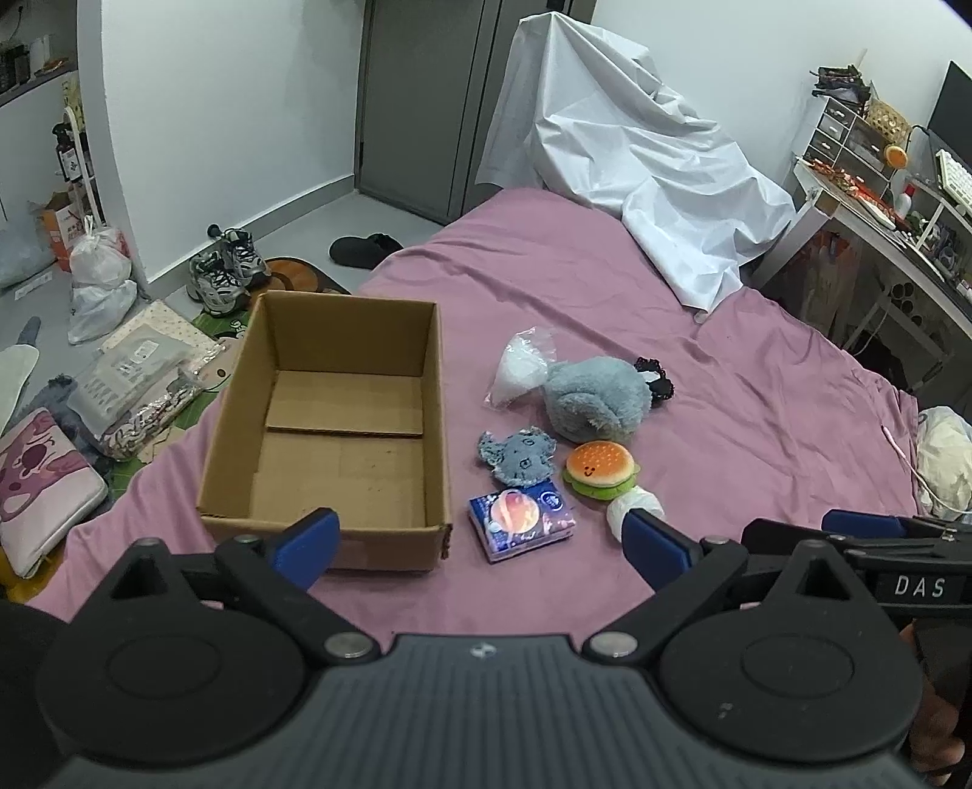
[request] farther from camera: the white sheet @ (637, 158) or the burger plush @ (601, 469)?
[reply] the white sheet
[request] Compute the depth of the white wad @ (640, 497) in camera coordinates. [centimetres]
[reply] 33.7 cm
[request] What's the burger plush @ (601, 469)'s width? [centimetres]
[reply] 6.0 cm
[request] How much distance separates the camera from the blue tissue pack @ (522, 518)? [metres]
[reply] 0.332 m
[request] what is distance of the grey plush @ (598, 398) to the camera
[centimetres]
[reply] 35.7 cm
